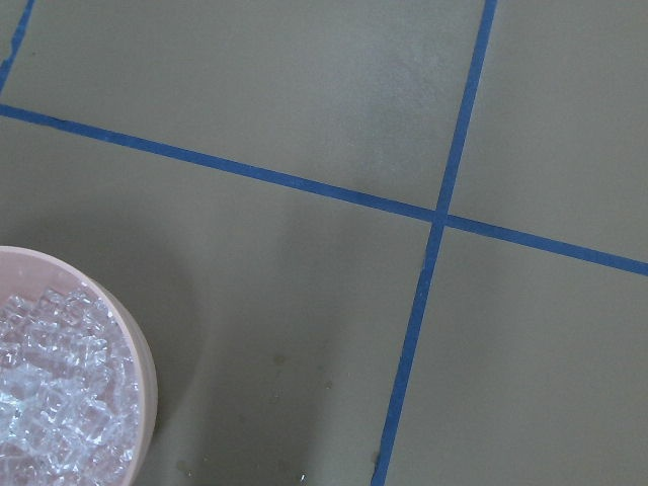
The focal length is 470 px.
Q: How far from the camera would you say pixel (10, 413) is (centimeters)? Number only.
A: 31.9
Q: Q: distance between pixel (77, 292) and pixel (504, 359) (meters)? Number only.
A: 0.324
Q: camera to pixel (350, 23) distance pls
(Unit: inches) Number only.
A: 16.3
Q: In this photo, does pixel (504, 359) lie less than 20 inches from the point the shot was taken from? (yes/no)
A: yes
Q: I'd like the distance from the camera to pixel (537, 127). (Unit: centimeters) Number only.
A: 39.1
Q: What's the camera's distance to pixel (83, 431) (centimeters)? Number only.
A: 31.9
